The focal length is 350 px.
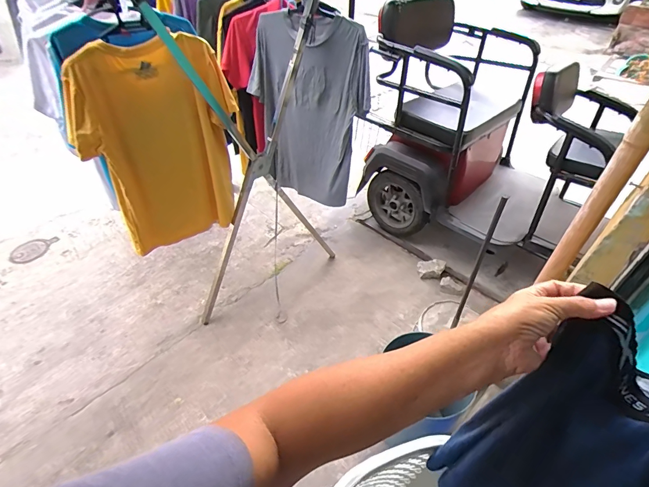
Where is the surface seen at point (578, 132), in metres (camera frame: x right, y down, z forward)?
(0.995, -0.432, 1.383)

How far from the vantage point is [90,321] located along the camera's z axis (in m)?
1.851

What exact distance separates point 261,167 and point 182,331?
0.928 metres

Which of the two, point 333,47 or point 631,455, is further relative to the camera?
point 333,47

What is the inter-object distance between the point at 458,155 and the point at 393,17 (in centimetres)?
67.3

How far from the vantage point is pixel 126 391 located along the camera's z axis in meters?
1.464

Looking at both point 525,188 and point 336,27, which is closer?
point 336,27

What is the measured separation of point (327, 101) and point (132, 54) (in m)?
0.630

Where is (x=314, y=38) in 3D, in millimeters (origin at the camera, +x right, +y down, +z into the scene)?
(-31, -652, 1125)

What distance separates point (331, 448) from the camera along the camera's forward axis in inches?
11.93

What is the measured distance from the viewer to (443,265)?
6.093 feet

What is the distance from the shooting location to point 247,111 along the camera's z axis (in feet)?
4.648

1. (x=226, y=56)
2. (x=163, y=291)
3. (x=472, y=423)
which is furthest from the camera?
(x=163, y=291)

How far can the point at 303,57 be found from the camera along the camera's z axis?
116.8 cm

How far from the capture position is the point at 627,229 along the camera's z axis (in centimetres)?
82.3

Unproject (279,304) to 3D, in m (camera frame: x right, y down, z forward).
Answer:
(-0.227, 0.307, 1.774)

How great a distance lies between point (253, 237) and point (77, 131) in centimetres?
124.3

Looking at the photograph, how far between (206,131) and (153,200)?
0.996 feet

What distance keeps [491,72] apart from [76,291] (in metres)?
2.618

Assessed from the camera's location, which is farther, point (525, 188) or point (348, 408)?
point (525, 188)

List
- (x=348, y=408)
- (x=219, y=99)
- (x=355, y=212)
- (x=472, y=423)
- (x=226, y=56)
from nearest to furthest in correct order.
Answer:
(x=348, y=408) → (x=472, y=423) → (x=219, y=99) → (x=226, y=56) → (x=355, y=212)

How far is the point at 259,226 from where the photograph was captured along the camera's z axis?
7.239ft

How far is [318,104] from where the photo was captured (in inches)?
50.91
